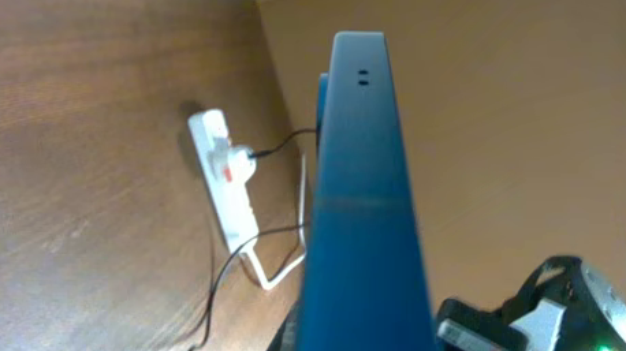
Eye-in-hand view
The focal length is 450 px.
Okay, point [592, 81] versus point [130, 201]: which one's closer to the camera?
Point [130, 201]
Checking: how far is point [100, 275] from my camera right now?
Around 43.4 centimetres
What's the camera depth reading for point [12, 197]?
Around 36.8 centimetres
what depth is point [286, 282] at
Around 82.5 centimetres
Need depth of point [152, 88] from the camera.
Around 55.9 centimetres
the camera and point [272, 75] more than 40 centimetres apart? Answer yes or no.
Yes
how far is point [272, 75] from point [592, 81] in real life
Around 64.3 centimetres
